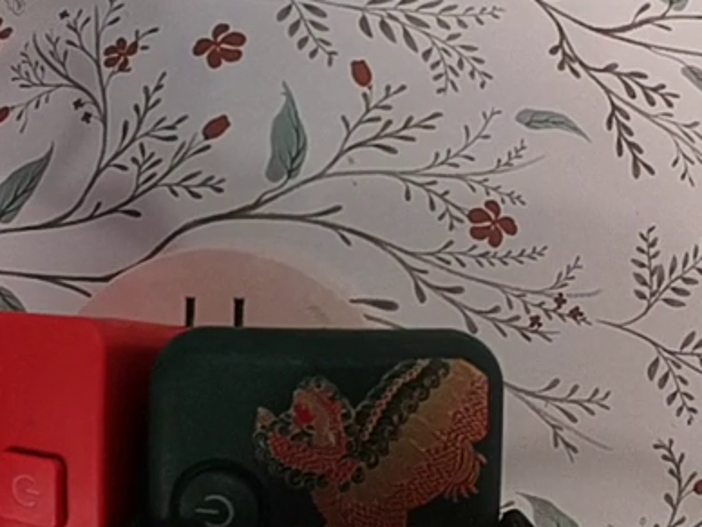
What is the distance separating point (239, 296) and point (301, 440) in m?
0.092

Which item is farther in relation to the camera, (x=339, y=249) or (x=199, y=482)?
(x=339, y=249)

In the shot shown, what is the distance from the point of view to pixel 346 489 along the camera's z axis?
0.088 metres

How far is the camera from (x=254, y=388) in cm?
9.1

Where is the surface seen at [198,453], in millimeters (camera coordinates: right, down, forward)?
(-23, 29, 89)

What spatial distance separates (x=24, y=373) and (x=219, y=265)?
0.297 feet

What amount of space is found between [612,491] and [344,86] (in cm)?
15.2

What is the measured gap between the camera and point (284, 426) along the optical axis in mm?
90

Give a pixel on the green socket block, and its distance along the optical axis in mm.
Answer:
(321, 489), 88 mm

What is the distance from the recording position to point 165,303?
17.7cm

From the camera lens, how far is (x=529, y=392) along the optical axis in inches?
6.91

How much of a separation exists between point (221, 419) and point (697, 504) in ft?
0.533

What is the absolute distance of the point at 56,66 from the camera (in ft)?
0.637

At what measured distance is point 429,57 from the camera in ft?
0.625

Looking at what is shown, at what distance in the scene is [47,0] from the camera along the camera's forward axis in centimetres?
19.8

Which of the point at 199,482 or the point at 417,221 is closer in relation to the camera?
the point at 199,482

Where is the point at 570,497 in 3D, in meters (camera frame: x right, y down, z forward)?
(0.067, 0.071, 0.171)
